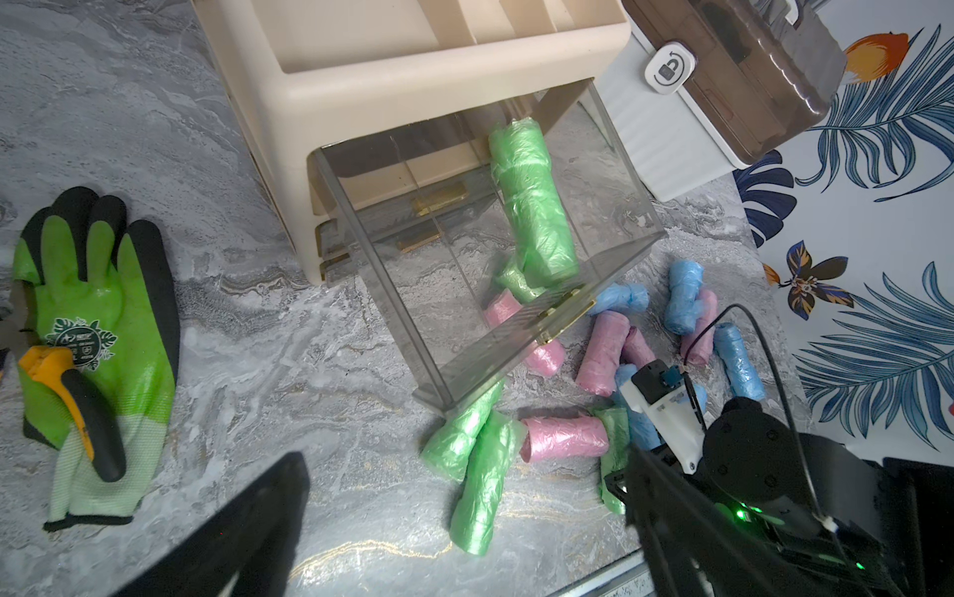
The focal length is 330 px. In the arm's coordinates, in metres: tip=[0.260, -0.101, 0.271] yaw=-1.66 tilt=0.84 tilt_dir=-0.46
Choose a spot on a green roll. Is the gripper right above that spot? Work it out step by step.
Green roll: pixel (445, 454)
Spot straight below the gripper: (369, 415)
Gap right in the picture: about 0.069 m
Gap up in the picture: about -0.033 m
Picture right, in the arm's axes = (cos(yaw), sin(yaw)) = (cos(-1.66), sin(-1.66)) = (-0.089, -0.996)
Picture up, in the arm's axes = (-sin(yaw), cos(yaw)) = (0.996, -0.089)
Move = gap right * picture right + gap up * picture up = 0.069 * (-0.089, -0.996) + (-0.033) * (0.996, -0.089) = (-0.039, -0.066) m
New position = tip + move = (0.260, -0.101) + (-0.039, -0.066) = (0.221, -0.167) m
Length of the move = sqrt((-0.039)^2 + (-0.066)^2) = 0.077 m
Lined up (within 0.02 m)? 0.077 >= 0.02, so no
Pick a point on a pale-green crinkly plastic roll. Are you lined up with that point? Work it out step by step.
Pale-green crinkly plastic roll: pixel (548, 264)
Spot straight below the gripper: (369, 415)
Gap right in the picture: about 0.085 m
Gap up in the picture: about 0.095 m
Picture right, in the arm's axes = (cos(yaw), sin(yaw)) = (cos(-1.66), sin(-1.66)) = (-0.089, -0.996)
Picture up, in the arm's axes = (-sin(yaw), cos(yaw)) = (0.996, -0.089)
Move = gap right * picture right + gap up * picture up = 0.085 * (-0.089, -0.996) + 0.095 * (0.996, -0.089) = (0.087, -0.093) m
New position = tip + move = (0.260, -0.101) + (0.087, -0.093) = (0.347, -0.194) m
Length of the move = sqrt(0.087^2 + (-0.093)^2) = 0.127 m
Lined up (within 0.02 m)? 0.127 >= 0.02, so no
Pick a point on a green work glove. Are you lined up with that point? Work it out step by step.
Green work glove: pixel (94, 268)
Spot straight below the gripper: (369, 415)
Gap right in the picture: about -0.222 m
Gap up in the picture: about 0.108 m
Picture right, in the arm's axes = (cos(yaw), sin(yaw)) = (cos(-1.66), sin(-1.66)) = (-0.089, -0.996)
Picture up, in the arm's axes = (-sin(yaw), cos(yaw)) = (0.996, -0.089)
Move = gap right * picture right + gap up * picture up = -0.222 * (-0.089, -0.996) + 0.108 * (0.996, -0.089) = (0.127, 0.211) m
New position = tip + move = (0.260, -0.101) + (0.127, 0.211) = (0.387, 0.110) m
Length of the move = sqrt(0.127^2 + 0.211^2) = 0.246 m
Lined up (within 0.02 m)? 0.246 >= 0.02, so no
